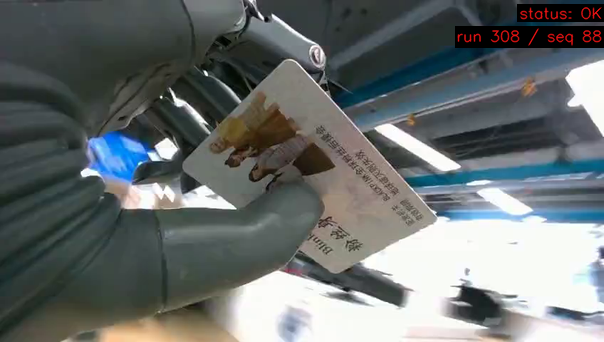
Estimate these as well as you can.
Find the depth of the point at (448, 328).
Roughly 16.0 inches
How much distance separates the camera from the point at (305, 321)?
Roughly 28.3 inches
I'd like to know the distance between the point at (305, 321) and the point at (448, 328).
Roughly 15.5 inches
